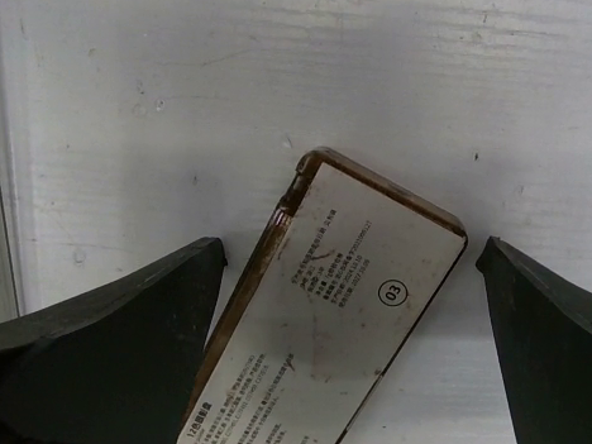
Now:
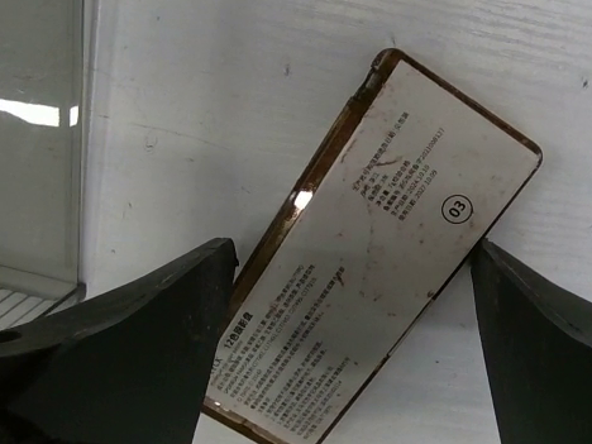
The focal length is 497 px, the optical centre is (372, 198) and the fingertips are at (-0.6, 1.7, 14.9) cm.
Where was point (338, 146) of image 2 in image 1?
[273, 244]
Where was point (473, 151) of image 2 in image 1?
[401, 239]
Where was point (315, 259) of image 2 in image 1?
[265, 349]
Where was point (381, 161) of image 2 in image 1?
[315, 255]
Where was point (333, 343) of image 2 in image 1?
[291, 424]
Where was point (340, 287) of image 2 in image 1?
[292, 372]
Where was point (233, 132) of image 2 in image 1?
[155, 240]
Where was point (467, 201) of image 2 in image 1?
[401, 285]
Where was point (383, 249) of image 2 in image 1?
[328, 334]
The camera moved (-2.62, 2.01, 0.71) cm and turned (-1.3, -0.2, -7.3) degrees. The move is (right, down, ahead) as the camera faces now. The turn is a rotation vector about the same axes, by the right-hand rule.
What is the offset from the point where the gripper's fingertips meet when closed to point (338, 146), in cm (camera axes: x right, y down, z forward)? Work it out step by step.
In image 1: (273, 244)
Lens distortion: small
Without the rotation = (273, 244) rotated by (1.3, 0.2, 7.3) degrees = (271, 220)
Shift in y = 220 - 146 = 74 px
Pixels from centre = 220 - 198 = 22 px
Depth = (focal length · move down - pixels from centre · move ahead) / shift = (497 · 2.01 - 22 · 0.71) / 74 = (998.97 - 15.62) / 74 = 983.35 / 74 = 13.3 cm
Right of the camera = (x - centre x) · depth / focal length = (338 - 372) · 13.3 / 497 = -0.9 cm
Down from the camera = (y - centre y) · depth / focal length = (146 - 198) · 13.3 / 497 = -1.4 cm
From the fingertips = (right, down, depth) - fingertips = (-0.9, -1.4, 13.3) - (-0.6, 1.7, 14.9) = (-0.3, -3.1, -1.6) cm
Between the fingers? no
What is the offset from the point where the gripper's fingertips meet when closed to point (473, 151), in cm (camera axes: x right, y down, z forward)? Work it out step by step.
In image 1: (401, 239)
Lens distortion: small
Without the rotation = (401, 239) rotated by (1.3, 0.2, 7.3) degrees = (398, 231)
Shift in y = 231 - 151 = 80 px
Pixels from centre = 231 - 198 = 33 px
Depth = (focal length · move down - pixels from centre · move ahead) / shift = (497 · 2.01 - 33 · 0.71) / 80 = (998.97 - 23.43) / 80 = 975.54 / 80 = 12.2 cm
Right of the camera = (x - centre x) · depth / focal length = (473 - 372) · 12.2 / 497 = 2.5 cm
Down from the camera = (y - centre y) · depth / focal length = (151 - 198) · 12.2 / 497 = -1.2 cm
From the fingertips = (right, down, depth) - fingertips = (2.5, -1.2, 12.2) - (-0.6, 1.7, 14.9) = (3.1, -2.9, -2.7) cm
Between the fingers? no
